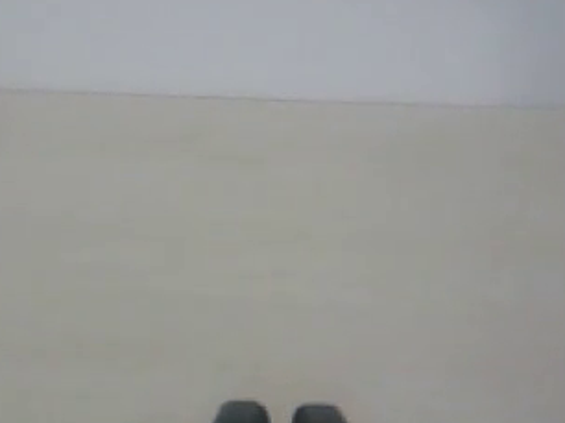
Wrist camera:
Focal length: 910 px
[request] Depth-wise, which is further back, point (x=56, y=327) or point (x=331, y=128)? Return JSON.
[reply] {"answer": "point (x=331, y=128)"}
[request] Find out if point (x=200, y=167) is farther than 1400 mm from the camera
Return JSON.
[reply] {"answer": false}
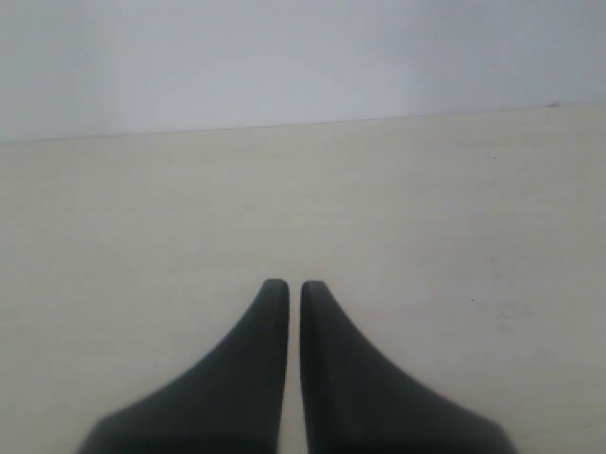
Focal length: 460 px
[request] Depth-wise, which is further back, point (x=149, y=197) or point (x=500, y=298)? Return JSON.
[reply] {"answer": "point (x=149, y=197)"}
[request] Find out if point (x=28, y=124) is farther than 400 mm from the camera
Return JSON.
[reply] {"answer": true}
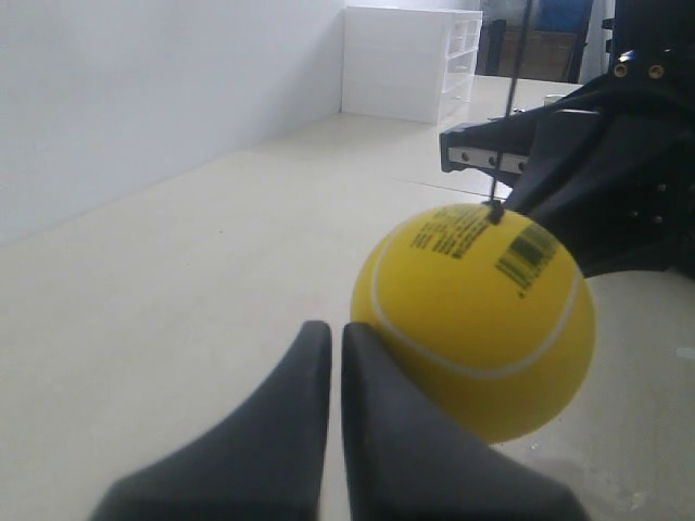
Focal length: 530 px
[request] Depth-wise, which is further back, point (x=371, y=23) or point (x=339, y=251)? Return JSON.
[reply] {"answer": "point (x=371, y=23)"}
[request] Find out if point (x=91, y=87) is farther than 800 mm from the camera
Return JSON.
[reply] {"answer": false}
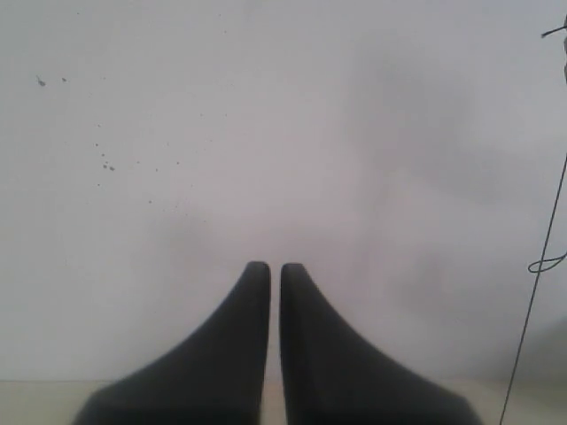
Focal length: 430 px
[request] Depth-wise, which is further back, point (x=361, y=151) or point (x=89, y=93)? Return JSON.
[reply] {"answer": "point (x=361, y=151)"}
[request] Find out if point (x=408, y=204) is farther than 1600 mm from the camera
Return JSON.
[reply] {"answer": false}
